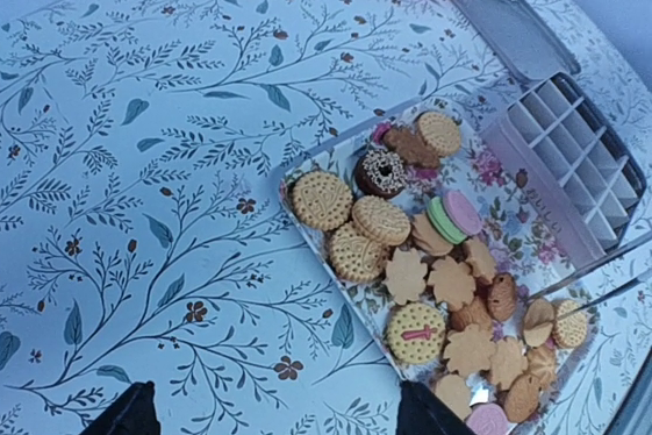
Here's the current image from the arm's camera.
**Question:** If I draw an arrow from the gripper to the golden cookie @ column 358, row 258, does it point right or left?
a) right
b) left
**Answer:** a)

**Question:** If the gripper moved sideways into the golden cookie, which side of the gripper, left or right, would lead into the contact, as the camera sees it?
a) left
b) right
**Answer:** b)

